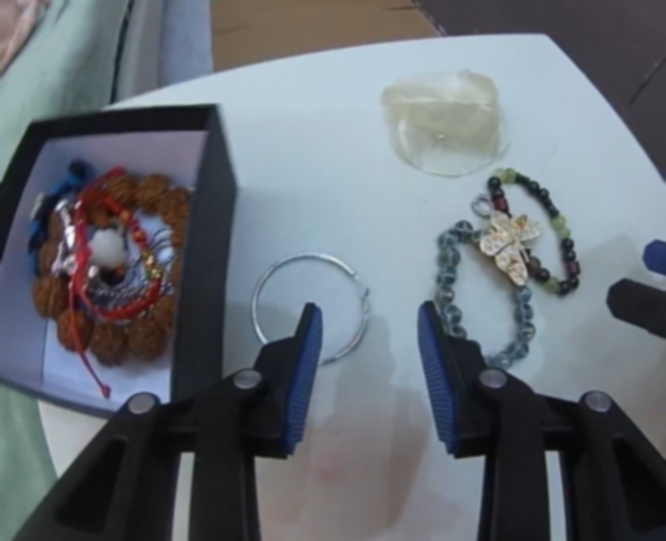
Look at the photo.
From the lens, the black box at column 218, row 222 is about 14.6cm away.
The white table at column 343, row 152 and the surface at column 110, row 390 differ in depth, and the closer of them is the surface at column 110, row 390.
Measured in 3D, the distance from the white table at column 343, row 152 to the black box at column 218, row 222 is 8.1cm.
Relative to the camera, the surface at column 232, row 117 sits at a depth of 19.2cm.
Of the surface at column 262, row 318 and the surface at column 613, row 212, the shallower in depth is the surface at column 262, row 318.
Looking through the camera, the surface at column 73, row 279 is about 12.1cm away.
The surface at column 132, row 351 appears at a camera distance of 13.1cm.
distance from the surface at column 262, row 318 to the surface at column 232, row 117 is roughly 11.9cm
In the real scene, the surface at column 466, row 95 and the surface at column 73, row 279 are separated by 21.7cm, point to point.
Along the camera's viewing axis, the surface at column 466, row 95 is 17.3cm out.
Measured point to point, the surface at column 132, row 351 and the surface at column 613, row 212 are 28.3cm apart.
